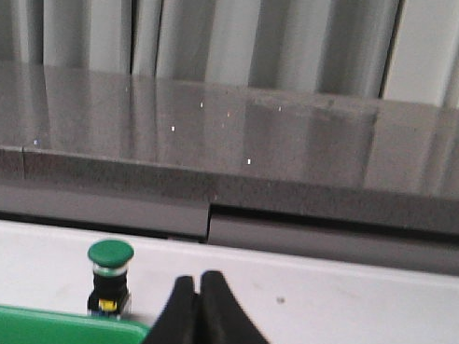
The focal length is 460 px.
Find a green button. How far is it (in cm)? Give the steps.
Position in the image: (109, 254)
Opposite edges: (88, 254), (133, 254)
Size in pixels = 133 - 88 = 45 px
True size ≈ 3.7 cm
Depth = focal length * true size / size in pixels = 460 * 3.7 / 45 = 37.8 cm
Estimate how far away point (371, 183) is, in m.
0.525
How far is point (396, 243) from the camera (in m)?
0.540
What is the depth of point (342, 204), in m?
0.513
